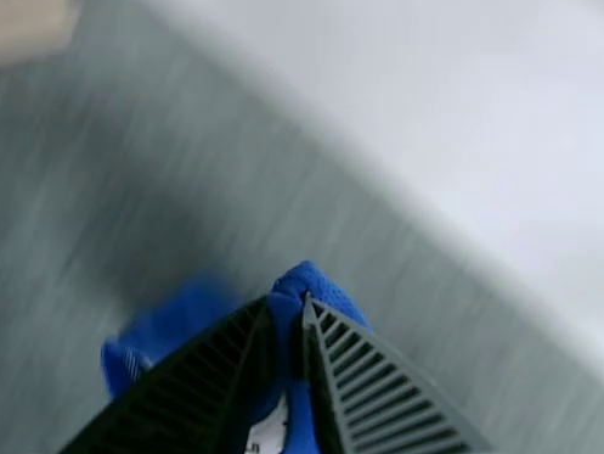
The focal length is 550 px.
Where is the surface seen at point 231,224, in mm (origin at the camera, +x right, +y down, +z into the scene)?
(-44, -2, 346)

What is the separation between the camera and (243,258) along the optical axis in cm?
34.0

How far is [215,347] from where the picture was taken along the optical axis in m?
0.114

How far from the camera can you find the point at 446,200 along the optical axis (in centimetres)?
40.6

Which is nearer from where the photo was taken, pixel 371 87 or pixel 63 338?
pixel 63 338

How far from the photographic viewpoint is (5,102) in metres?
0.321

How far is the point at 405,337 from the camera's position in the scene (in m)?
0.358

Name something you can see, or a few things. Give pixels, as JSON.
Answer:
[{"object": "shirt", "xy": [305, 284]}]

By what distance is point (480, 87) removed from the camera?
339mm

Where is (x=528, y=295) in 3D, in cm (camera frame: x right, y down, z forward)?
(16.6, 5.0, 41.0)

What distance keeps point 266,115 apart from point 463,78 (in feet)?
0.434

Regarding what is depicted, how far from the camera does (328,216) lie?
37.5 cm

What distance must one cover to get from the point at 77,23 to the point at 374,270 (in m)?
0.252

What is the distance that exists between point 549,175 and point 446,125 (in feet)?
0.235

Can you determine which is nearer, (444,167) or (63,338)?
(63,338)

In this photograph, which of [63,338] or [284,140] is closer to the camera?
[63,338]

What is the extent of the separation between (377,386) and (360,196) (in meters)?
0.298

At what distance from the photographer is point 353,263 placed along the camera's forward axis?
0.367 meters
